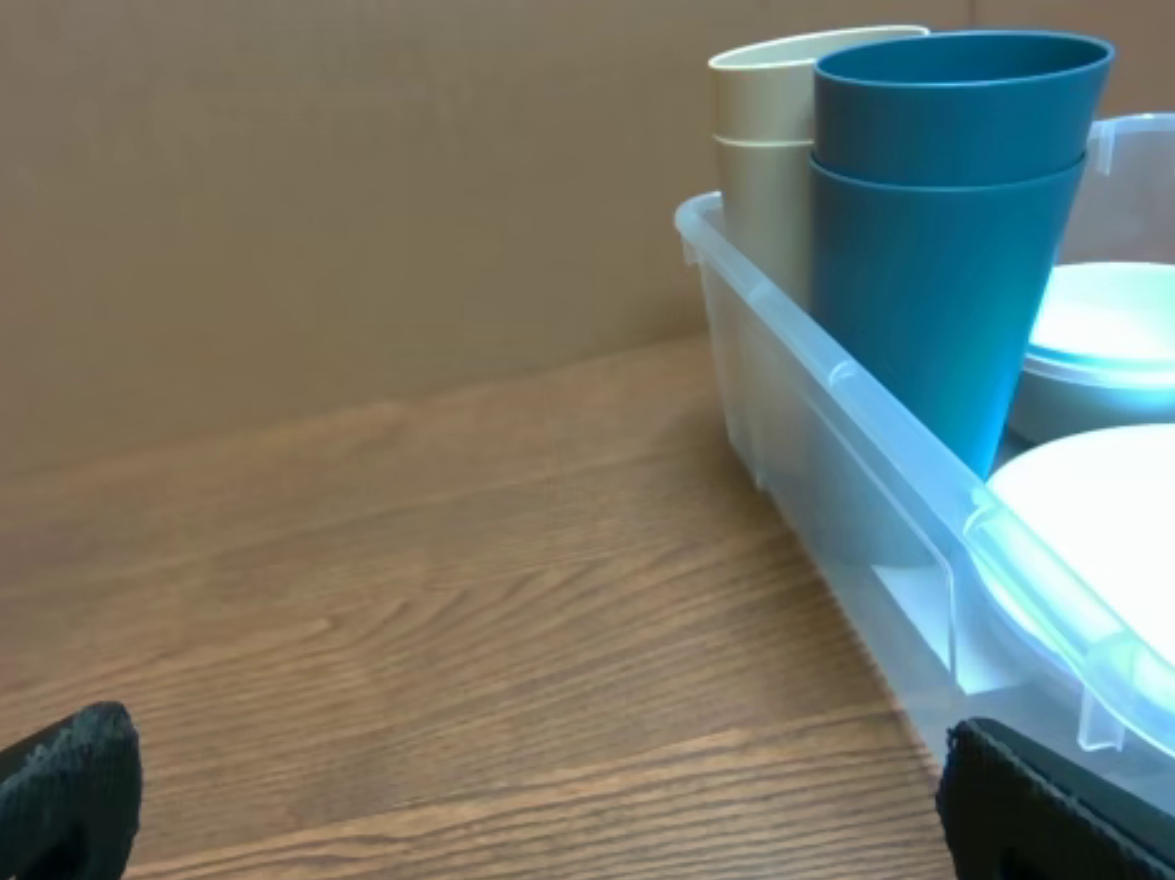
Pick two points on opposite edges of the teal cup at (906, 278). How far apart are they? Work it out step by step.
True size ≈ 7.8 cm
Endpoints: (812, 250), (1031, 317)
Size in pixels = √((1031 - 812)² + (317 - 250)²) = 229 px
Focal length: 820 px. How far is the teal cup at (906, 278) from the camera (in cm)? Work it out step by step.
Depth = focal length · true size / size in pixels = 820 · 7.8 / 229 = 27.9 cm
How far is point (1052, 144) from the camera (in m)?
0.243
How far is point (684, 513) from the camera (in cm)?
42.3
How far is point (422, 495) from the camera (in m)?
0.484
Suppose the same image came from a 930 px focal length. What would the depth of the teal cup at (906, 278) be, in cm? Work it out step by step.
Depth = focal length · true size / size in pixels = 930 · 7.8 / 229 = 31.7 cm
